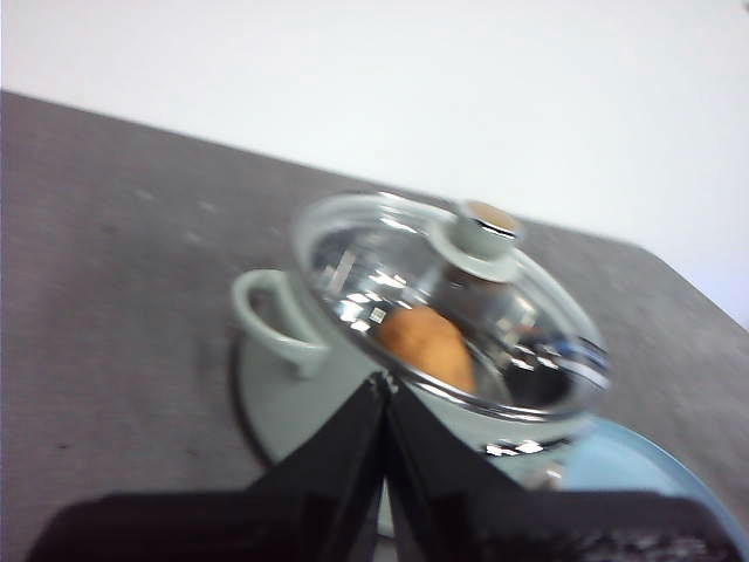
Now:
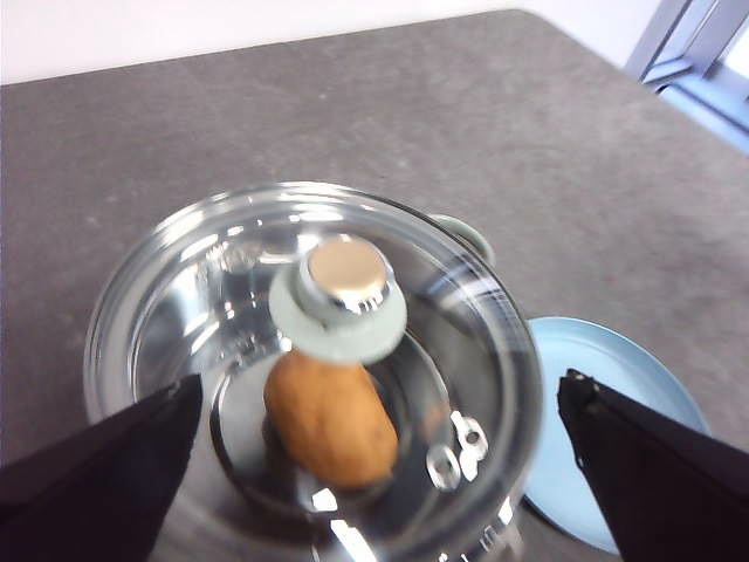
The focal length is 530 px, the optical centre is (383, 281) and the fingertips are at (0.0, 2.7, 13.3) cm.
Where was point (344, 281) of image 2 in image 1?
[487, 219]
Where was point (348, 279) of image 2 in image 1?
[491, 219]
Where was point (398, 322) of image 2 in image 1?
[512, 272]
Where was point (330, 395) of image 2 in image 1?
[435, 334]
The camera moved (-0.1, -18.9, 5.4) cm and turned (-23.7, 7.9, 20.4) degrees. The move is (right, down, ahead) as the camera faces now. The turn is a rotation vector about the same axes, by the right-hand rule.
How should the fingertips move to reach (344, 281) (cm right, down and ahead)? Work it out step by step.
Match in image 1: (487, 219)
Lens distortion: small
Corrected for the turn = (487, 219) rotated by (23.7, -7.9, -20.4) degrees = (349, -48)
Parallax in y = -48 - 281 = -329 px
Pixels from centre = -48 - 281 = -329 px
Depth = (focal length * move down - pixels from centre * move ahead) / parallax = (530 * (-18.9) - (-329) * 5.4) / (-329) = (-10017 - (-1776.6)) / (-329) = -8240.4 / (-329) = 25.0 cm
Right of the camera = (x - centre x) * depth / focal length = (344 - 383) * 25.0 / 530 = -1.8 cm
Down from the camera = (y - centre y) * depth / focal length = (281 - 281) * 25.0 / 530 = 0.0 cm
From the fingertips = (right, down, depth) - fingertips = (-1.8, 0.0, 25.0) - (0.0, 2.7, 13.3) = (-1.8, -2.7, 11.7) cm
Between the fingers? no
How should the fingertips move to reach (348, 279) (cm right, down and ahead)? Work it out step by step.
Match in image 1: (491, 219)
Lens distortion: small
Corrected for the turn = (491, 219) rotated by (23.7, -7.9, -20.4) degrees = (353, -49)
Parallax in y = -49 - 279 = -328 px
Pixels from centre = -49 - 281 = -330 px
Depth = (focal length * move down - pixels from centre * move ahead) / parallax = (530 * (-18.9) - (-330) * 5.4) / (-328) = (-10017 - (-1782)) / (-328) = -8235 / (-328) = 25.1 cm
Right of the camera = (x - centre x) * depth / focal length = (348 - 383) * 25.1 / 530 = -1.7 cm
Down from the camera = (y - centre y) * depth / focal length = (279 - 281) * 25.1 / 530 = -0.1 cm
From the fingertips = (right, down, depth) - fingertips = (-1.7, -0.1, 25.1) - (0.0, 2.7, 13.3) = (-1.7, -2.8, 11.8) cm
Between the fingers? no
